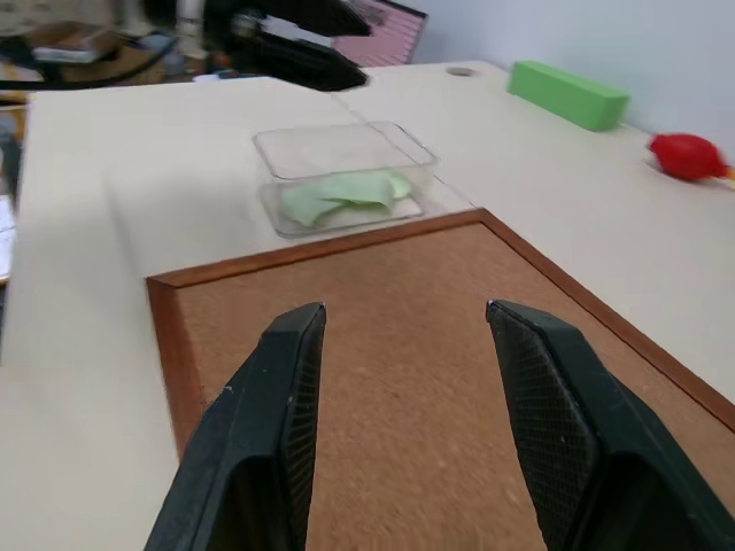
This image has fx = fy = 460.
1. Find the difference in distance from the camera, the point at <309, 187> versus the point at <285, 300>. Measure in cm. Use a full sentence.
The depth of the point at <309, 187> minus the depth of the point at <285, 300> comes out to 8.1 cm.
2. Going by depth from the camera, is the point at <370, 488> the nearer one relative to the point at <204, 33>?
Yep
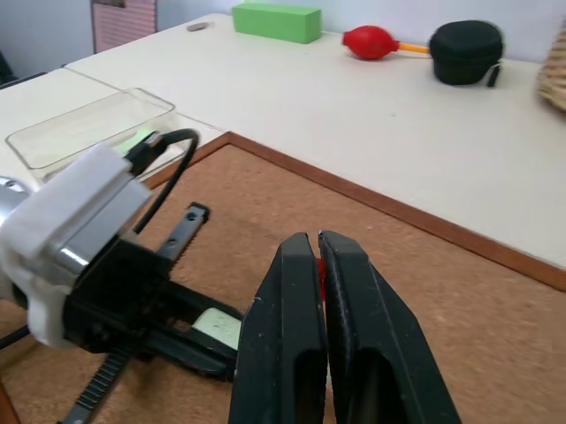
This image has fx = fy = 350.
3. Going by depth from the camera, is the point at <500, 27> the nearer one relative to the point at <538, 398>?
Nope
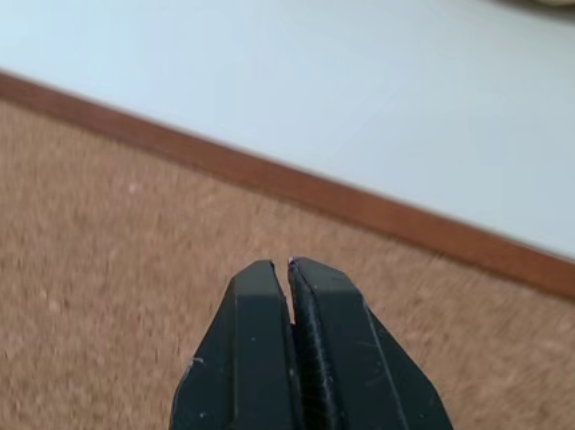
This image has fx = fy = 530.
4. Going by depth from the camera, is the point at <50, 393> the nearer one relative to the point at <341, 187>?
Yep
